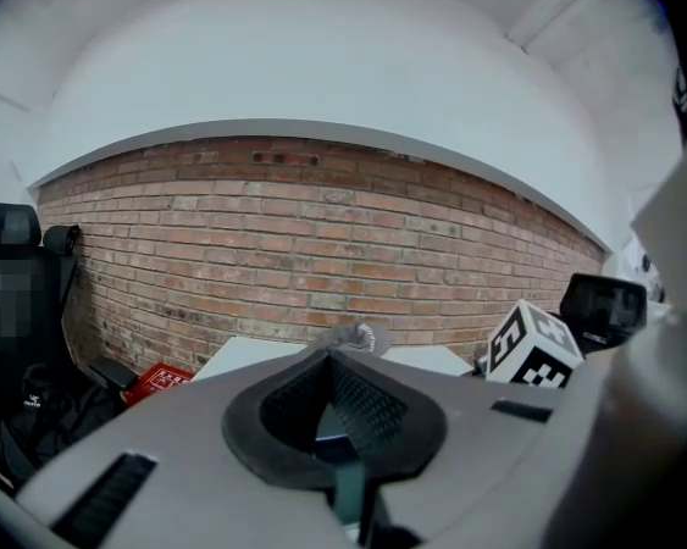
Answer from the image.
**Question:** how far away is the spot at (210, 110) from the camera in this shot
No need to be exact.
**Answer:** 14in

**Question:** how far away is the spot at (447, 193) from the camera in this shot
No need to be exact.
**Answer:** 25in

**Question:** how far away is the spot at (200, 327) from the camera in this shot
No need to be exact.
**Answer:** 23in

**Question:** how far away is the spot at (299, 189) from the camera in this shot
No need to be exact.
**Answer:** 22in

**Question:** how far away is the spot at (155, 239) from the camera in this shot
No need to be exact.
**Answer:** 20in

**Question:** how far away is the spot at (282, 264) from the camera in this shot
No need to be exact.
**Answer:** 23in

